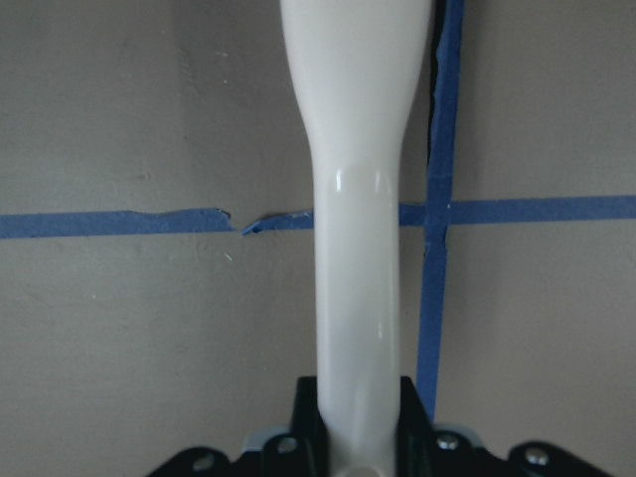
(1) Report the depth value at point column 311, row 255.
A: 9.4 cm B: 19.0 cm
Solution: B
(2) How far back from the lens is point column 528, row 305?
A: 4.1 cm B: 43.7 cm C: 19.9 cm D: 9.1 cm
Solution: C
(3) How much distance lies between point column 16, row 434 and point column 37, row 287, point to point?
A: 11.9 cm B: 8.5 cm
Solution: B
